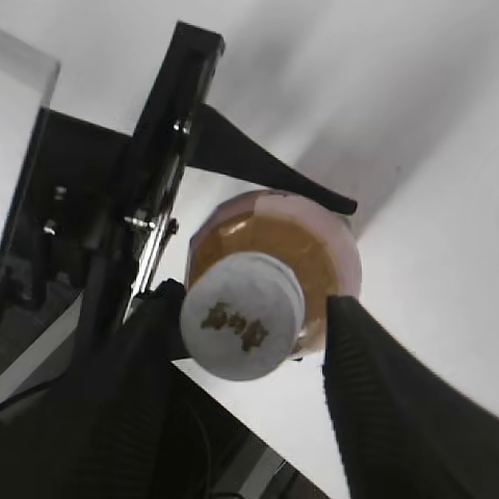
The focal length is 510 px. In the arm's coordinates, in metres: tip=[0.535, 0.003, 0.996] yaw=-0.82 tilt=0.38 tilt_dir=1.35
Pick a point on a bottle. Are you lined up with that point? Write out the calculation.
Bottle: at (306, 252)
Spot straight below the gripper: (246, 337)
Error right in the picture ≈ 0.010 m
Error up in the picture ≈ 0.015 m
Picture right, in the arm's axes = (cos(yaw), sin(yaw)) = (cos(-0.82), sin(-0.82)) = (0.682, -0.731)
Picture up, in the arm's axes = (-sin(yaw), cos(yaw)) = (0.731, 0.682)
Move = error right × picture right + error up × picture up = 0.010 × (0.682, -0.731) + 0.015 × (0.731, 0.682) = (0.018, 0.003) m
New position = tip + move = (0.535, 0.003) + (0.018, 0.003) = (0.553, 0.006) m
Distance to move = √(0.018² + 0.003²) = 0.018 m
Lined up (within 0.02 m)? 0.018 < 0.02, so yes
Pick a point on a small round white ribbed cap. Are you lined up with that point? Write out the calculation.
Small round white ribbed cap: at (243, 311)
Spot straight below the gripper: (246, 337)
Error right in the picture ≈ -0.001 m
Error up in the picture ≈ 0.006 m
Picture right, in the arm's axes = (cos(yaw), sin(yaw)) = (cos(-0.82), sin(-0.82)) = (0.682, -0.731)
Picture up, in the arm's axes = (-sin(yaw), cos(yaw)) = (0.731, 0.682)
Move = error right × picture right + error up × picture up = -0.001 × (0.682, -0.731) + 0.006 × (0.731, 0.682) = (0.004, 0.005) m
New position = tip + move = (0.535, 0.003) + (0.004, 0.005) = (0.539, 0.008) m
Distance to move = √(0.004² + 0.005²) = 0.006 m
Lined up (within 0.02 m)? 0.006 < 0.02, so yes
